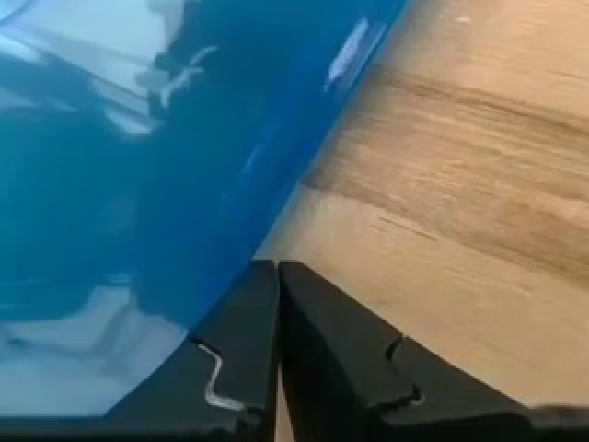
At what distance from the camera does the surface at (418,382) appear?
(a) 0.116 metres
(b) 0.066 metres
(b) 0.066 metres
what's the real distance the surface at (405,209) to the surface at (332,308)
(in m)
0.026 metres
The surface at (558,199) vs the surface at (405,365), which is nearer the lens?
(a) the surface at (558,199)
(b) the surface at (405,365)
(b) the surface at (405,365)
Which one is farther, camera-wise: the surface at (405,209) or the surface at (230,339)?
(a) the surface at (405,209)
(b) the surface at (230,339)
(a) the surface at (405,209)
I'd like the distance from the camera to the surface at (328,326).
(a) 0.080 metres
(b) 0.153 metres
(c) 0.042 metres
(a) 0.080 metres
Is the surface at (332,308) more distant from the camera than 0.17 metres?
(a) Yes
(b) No
(b) No
How long would a straight line from the surface at (328,326) to the surface at (418,382) be in m?
0.017 metres
